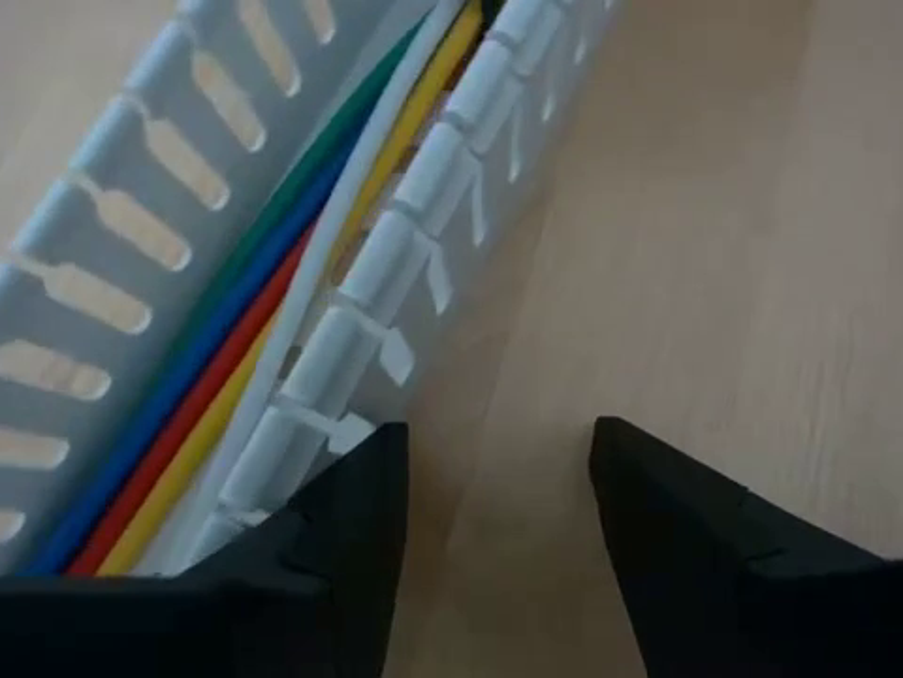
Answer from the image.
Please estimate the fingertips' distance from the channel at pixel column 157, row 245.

It measures 7.5 centimeters.

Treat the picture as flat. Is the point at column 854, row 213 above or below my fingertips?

The point at column 854, row 213 appears above the fingertips in the picture.

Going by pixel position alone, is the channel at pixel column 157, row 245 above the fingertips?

Yes.

